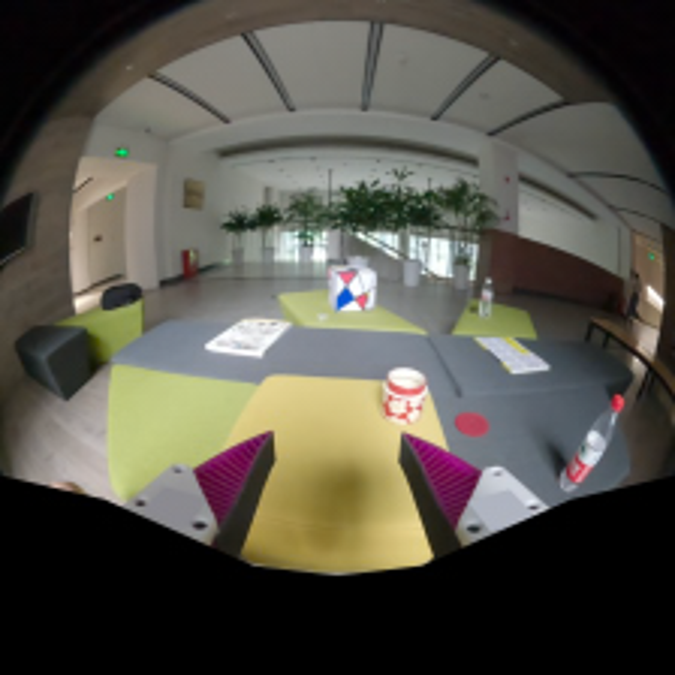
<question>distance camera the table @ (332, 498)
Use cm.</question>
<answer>approx. 35.8cm</answer>
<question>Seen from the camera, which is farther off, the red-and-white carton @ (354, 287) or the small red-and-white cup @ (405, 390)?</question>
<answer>the red-and-white carton</answer>
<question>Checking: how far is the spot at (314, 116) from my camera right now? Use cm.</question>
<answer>approx. 331.2cm</answer>
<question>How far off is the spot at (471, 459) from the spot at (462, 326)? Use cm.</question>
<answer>approx. 92.5cm</answer>
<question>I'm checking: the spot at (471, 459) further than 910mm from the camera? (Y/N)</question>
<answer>N</answer>
